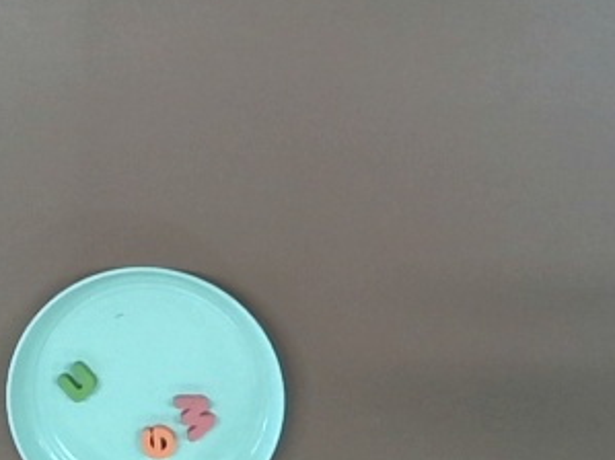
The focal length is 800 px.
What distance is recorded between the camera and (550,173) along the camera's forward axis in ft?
1.907

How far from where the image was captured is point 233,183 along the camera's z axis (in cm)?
56.4

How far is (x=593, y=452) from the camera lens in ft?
2.031

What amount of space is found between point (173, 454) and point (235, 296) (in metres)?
0.128

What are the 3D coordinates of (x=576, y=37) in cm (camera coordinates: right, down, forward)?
(18.5, -13.4, 56.7)

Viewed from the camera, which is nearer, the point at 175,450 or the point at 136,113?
the point at 136,113

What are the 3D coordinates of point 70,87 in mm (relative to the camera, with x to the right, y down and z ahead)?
(-166, -100, 543)

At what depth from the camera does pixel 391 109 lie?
1.853 ft

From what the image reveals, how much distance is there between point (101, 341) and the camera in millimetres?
569

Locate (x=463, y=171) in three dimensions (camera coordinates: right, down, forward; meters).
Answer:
(0.109, -0.042, 0.576)

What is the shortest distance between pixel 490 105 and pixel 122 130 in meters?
0.259

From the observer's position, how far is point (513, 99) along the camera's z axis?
57.0 centimetres

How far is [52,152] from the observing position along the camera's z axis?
21.64 inches

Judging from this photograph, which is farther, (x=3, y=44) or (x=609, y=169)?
(x=609, y=169)

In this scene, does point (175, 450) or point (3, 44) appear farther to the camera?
point (175, 450)

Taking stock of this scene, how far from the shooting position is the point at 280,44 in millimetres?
551

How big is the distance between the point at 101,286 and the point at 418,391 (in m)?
0.244

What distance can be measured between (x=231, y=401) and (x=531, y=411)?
222mm

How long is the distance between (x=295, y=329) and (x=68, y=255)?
0.566 ft

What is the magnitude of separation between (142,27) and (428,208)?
238mm

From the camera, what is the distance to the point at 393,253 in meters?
0.582
